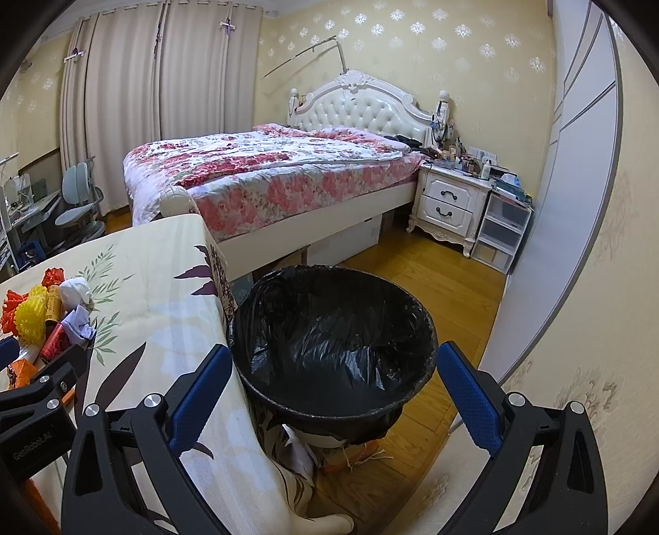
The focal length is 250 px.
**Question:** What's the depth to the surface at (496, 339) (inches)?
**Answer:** 33.7

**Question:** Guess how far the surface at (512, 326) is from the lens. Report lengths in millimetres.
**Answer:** 673

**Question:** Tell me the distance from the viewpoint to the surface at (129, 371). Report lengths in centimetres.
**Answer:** 15.9

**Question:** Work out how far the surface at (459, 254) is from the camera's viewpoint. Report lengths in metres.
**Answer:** 1.741

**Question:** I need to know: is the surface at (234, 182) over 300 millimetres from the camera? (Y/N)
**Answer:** Y

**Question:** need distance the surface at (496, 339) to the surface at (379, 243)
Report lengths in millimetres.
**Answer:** 1081

